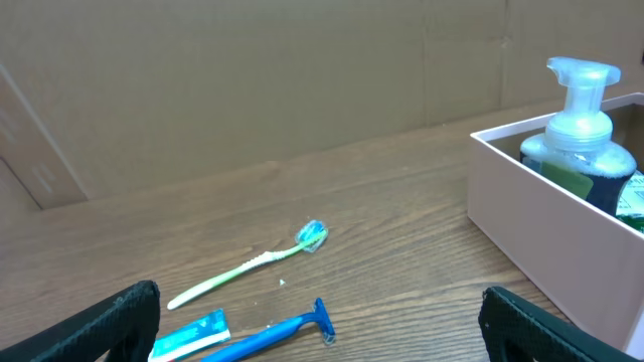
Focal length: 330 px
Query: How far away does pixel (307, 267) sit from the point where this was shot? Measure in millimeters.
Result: 354 mm
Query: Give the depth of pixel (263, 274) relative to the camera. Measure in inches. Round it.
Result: 14 in
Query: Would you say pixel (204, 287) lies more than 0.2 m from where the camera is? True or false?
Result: True
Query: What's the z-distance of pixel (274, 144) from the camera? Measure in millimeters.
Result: 610 mm
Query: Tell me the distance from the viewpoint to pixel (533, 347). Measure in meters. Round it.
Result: 0.07 m
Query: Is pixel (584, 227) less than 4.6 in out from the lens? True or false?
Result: False
